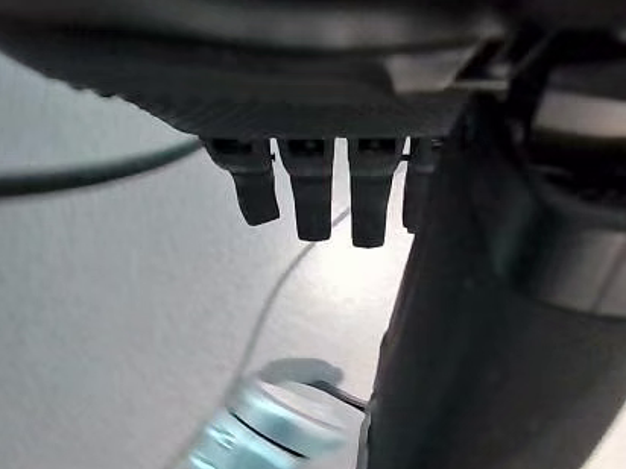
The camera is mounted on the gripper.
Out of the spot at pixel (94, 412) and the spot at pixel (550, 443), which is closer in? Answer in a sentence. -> The spot at pixel (550, 443) sits closer.
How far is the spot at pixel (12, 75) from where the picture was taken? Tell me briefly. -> Close to 0.668 m.
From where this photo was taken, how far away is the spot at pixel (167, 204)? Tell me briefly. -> 0.621 m from the camera.
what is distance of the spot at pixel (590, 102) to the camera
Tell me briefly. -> Estimated at 0.050 m.
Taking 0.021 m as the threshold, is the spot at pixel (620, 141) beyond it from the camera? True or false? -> True
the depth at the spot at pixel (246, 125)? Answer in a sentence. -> That's 0.074 m.
